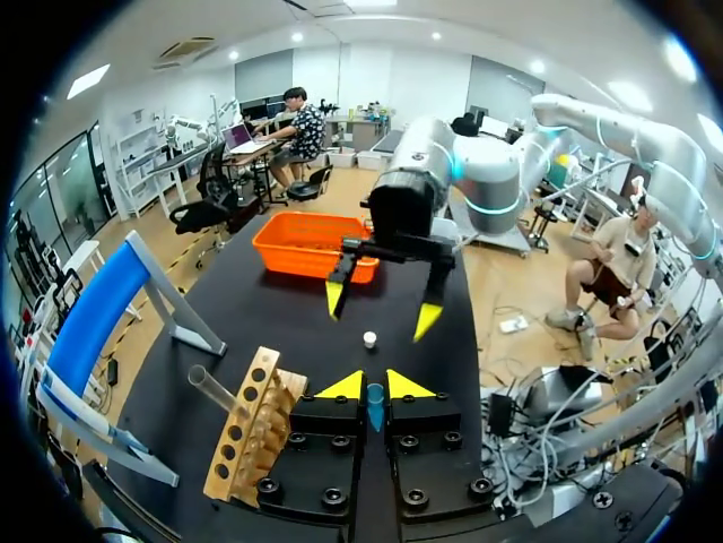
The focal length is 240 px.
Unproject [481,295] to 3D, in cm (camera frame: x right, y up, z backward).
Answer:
(79.1, -9.0, -163.3)

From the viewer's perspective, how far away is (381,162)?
10.652 feet

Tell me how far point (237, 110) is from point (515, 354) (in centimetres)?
393.7

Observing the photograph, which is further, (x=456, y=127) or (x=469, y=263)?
(x=456, y=127)

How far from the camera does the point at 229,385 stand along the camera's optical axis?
344mm

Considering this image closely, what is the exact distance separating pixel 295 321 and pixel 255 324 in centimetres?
8.6

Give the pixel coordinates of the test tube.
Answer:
(374, 405)

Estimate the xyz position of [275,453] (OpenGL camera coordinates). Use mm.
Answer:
(-141, -243, -260)

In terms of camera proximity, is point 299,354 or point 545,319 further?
point 545,319

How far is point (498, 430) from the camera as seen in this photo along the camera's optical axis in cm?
82.2

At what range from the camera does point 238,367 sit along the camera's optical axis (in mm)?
373

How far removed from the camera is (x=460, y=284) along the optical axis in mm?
566

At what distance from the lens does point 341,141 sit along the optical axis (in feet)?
11.099

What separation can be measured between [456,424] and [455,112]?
527.6 cm

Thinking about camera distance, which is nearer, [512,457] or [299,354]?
[299,354]

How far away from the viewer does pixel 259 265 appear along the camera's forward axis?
570 mm

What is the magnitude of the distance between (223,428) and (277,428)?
118mm

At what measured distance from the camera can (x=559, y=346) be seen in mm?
1321
